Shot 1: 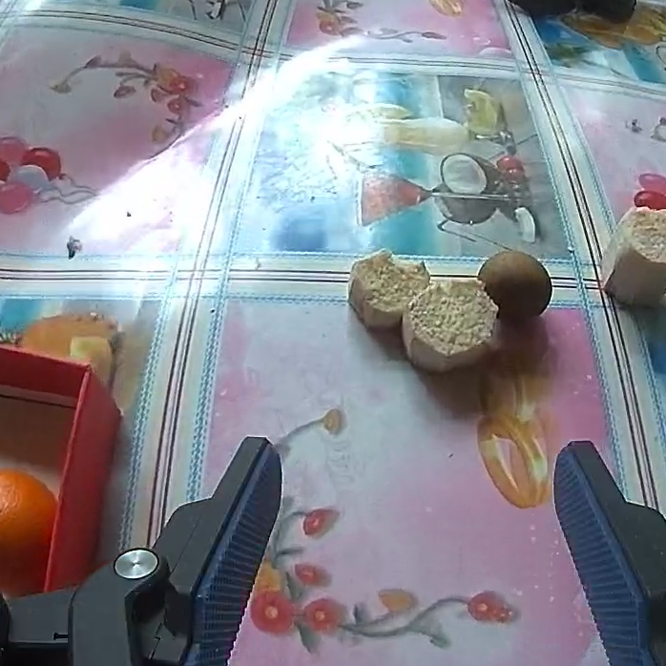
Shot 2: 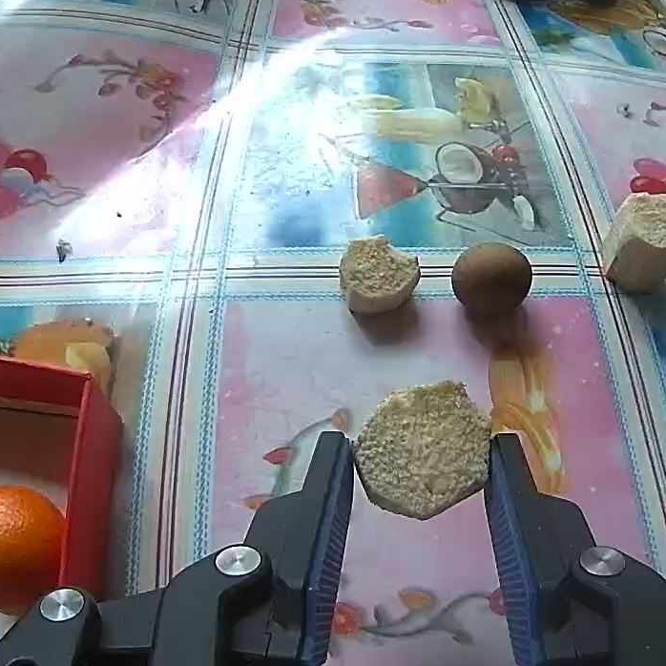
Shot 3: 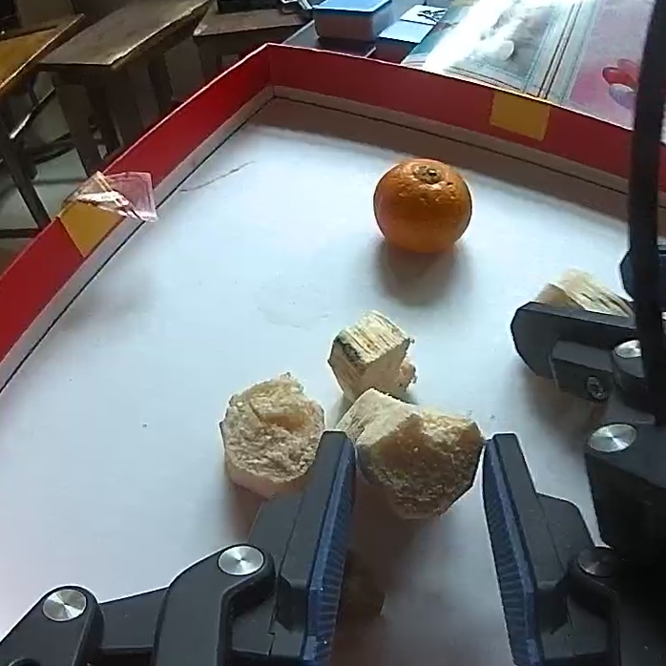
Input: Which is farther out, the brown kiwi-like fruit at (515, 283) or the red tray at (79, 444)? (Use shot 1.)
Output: the brown kiwi-like fruit
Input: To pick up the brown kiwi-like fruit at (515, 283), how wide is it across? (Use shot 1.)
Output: 21mm
